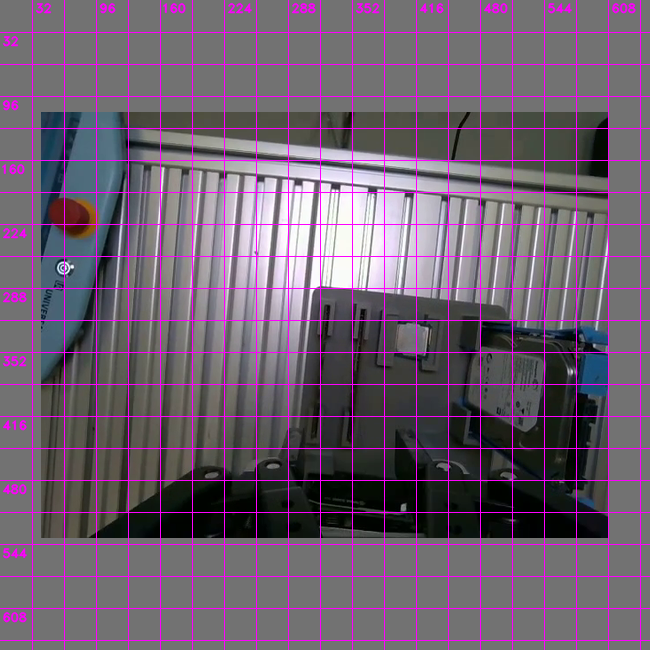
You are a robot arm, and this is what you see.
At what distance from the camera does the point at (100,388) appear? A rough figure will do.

Close to 376 millimetres.

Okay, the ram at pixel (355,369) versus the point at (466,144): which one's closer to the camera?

The ram at pixel (355,369) is nearer the lens.

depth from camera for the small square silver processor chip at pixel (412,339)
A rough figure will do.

Approximately 360 millimetres.

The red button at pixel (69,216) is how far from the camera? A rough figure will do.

Maybe 317 millimetres.

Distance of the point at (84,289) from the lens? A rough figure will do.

Estimated at 342 millimetres.

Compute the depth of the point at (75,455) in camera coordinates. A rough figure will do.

380 millimetres.

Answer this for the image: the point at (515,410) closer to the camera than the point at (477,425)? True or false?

True

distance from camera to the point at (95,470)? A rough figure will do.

About 380 millimetres from the camera.

